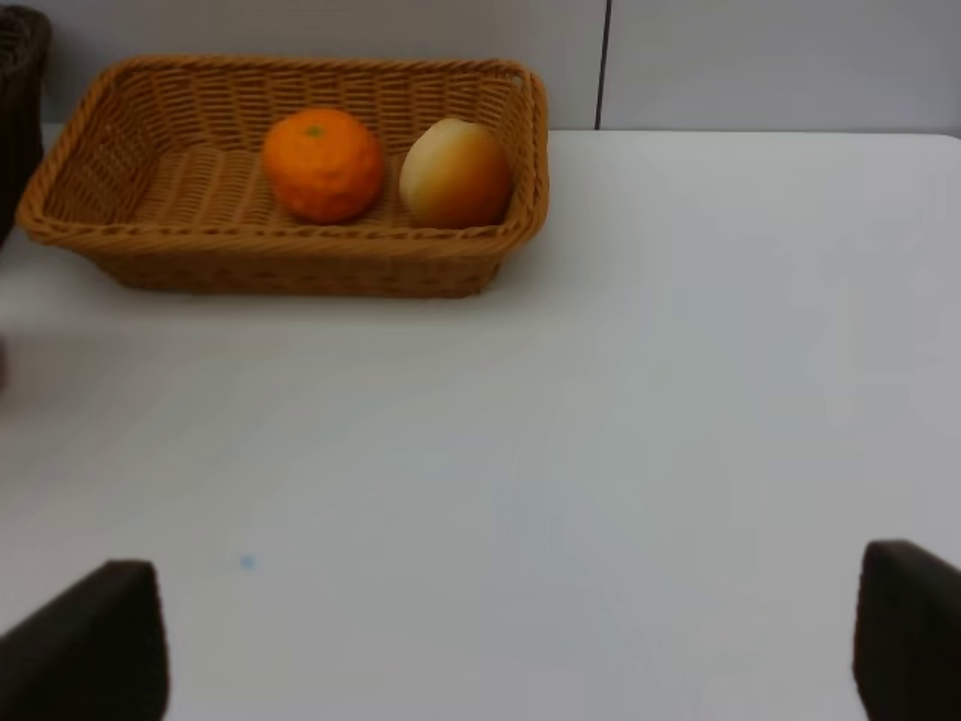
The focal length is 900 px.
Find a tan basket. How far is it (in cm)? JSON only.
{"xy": [302, 269], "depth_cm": 52.8}
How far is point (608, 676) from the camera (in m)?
0.390
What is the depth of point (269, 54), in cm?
65.7
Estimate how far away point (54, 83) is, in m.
0.681
